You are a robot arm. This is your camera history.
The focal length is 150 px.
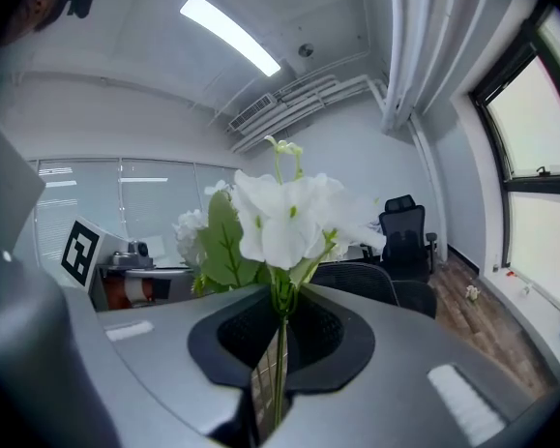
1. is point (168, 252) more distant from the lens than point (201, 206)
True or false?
False
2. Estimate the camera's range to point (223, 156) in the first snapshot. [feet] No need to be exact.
Its depth is about 8ft.
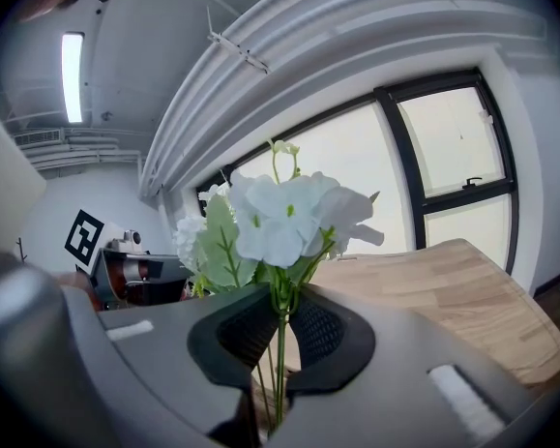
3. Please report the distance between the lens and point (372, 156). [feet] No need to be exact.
Around 3ft.
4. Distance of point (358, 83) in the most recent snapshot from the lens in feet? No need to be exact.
Its depth is about 2ft.
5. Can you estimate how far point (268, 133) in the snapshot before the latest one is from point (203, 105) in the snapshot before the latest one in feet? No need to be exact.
That's roughly 4ft.
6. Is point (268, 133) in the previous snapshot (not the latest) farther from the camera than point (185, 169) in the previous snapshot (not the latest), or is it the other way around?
Point (268, 133) in the previous snapshot (not the latest) is farther.
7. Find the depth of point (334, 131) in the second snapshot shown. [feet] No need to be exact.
3ft from the camera.
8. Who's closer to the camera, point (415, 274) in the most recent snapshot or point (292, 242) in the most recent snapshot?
That's point (292, 242) in the most recent snapshot.
